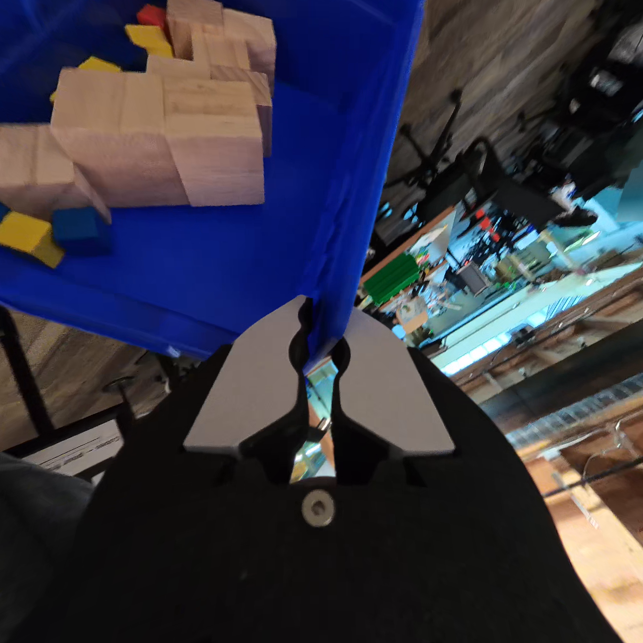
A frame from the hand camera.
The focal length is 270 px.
Prompt: Tell me the distance from the viewpoint to the point at 102,79.
A) 0.445 m B) 0.144 m C) 0.253 m
Response: B

Prompt: Find the difference in distance from the camera, the point at 126,414 versus the point at 438,461.
A) 0.511 m B) 1.003 m C) 0.261 m
Response: A

Prompt: nearer the camera? the point at 509,163 or the point at 314,215
A) the point at 509,163 B) the point at 314,215
Response: B

